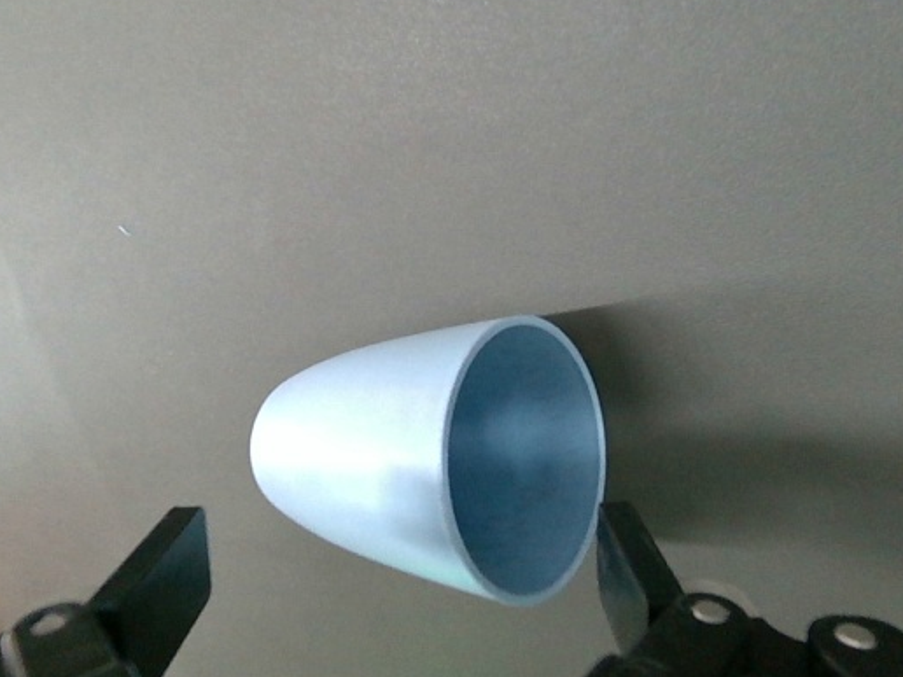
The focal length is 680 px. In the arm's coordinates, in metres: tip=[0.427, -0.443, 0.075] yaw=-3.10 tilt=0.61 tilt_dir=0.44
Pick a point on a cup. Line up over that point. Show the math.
Cup: pixel (440, 452)
Spot straight below the gripper: (416, 539)
Gap right in the picture ≈ 0.008 m
Gap up in the picture ≈ 0.026 m
Picture right, in the arm's axes = (cos(yaw), sin(yaw)) = (cos(-3.10), sin(-3.10)) = (-0.999, -0.042)
Picture up, in the arm's axes = (-sin(yaw), cos(yaw)) = (0.042, -0.999)
Move = gap right * picture right + gap up * picture up = 0.008 * (-0.999, -0.042) + 0.026 * (0.042, -0.999) = (-0.007, -0.026) m
New position = tip + move = (0.427, -0.443) + (-0.007, -0.026) = (0.420, -0.469) m
Distance to move = sqrt((-0.007)^2 + (-0.026)^2) = 0.027 m
Already lined up (within 0.02 m)? 0.027 >= 0.02, so no
